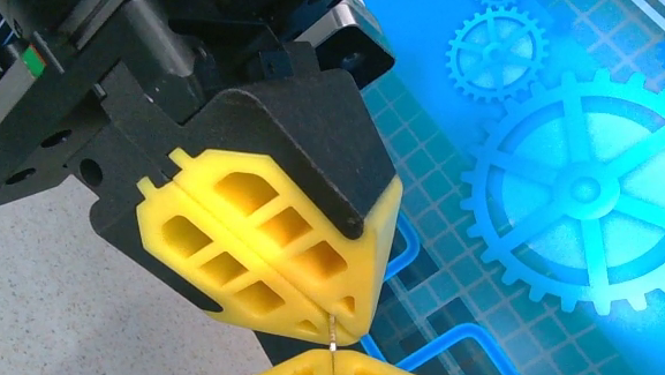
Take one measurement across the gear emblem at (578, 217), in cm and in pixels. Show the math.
Actual size ≈ 26.7 cm
Edges: (578, 81), (578, 301)
Apparent size = 301 - 81 = 220 px
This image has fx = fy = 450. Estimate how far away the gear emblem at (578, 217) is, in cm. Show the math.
Distance = focal length · actual size / apparent size = 450 · 26.7 / 220 = 54.6 cm
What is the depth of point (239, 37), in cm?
10.1
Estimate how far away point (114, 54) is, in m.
0.079
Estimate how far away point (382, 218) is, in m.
0.099
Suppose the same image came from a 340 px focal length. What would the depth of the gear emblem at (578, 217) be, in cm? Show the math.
Distance = focal length · actual size / apparent size = 340 · 26.7 / 220 = 41.3 cm
